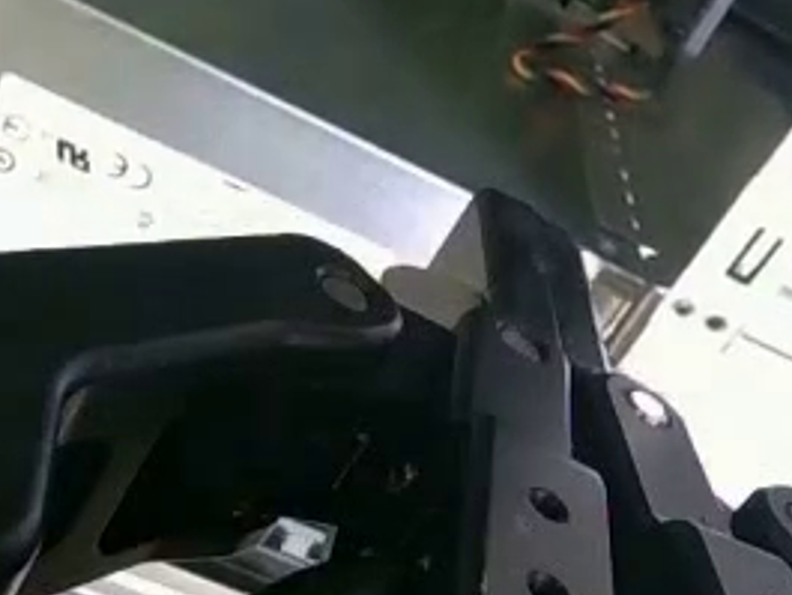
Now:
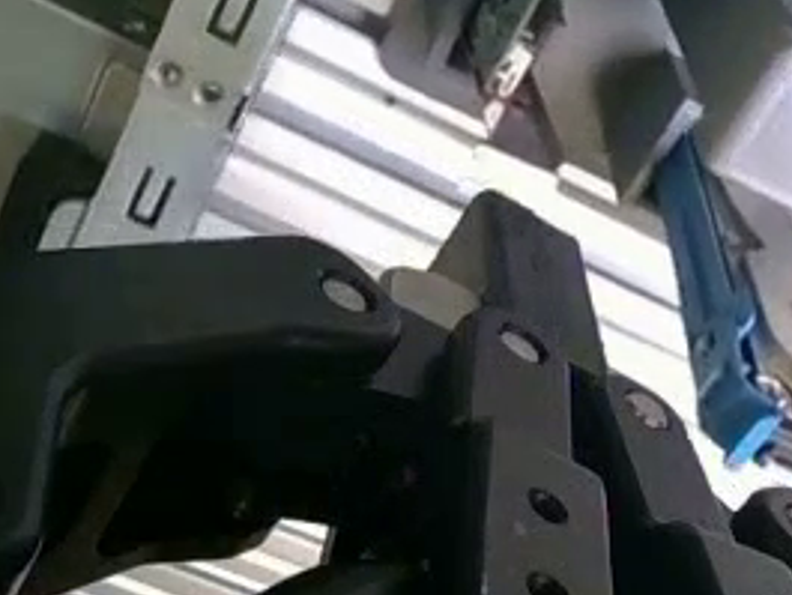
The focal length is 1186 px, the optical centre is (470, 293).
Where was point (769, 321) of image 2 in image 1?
out of view
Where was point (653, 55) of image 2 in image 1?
out of view
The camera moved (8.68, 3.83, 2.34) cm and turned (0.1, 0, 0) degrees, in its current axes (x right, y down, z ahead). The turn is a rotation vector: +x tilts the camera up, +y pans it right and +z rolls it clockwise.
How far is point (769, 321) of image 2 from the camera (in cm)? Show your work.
In image 1: out of view, so can't triangulate
Estimated depth ~ 27.0 cm
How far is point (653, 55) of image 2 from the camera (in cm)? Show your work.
In image 1: out of view, so can't triangulate
Estimated depth ~ 36.0 cm
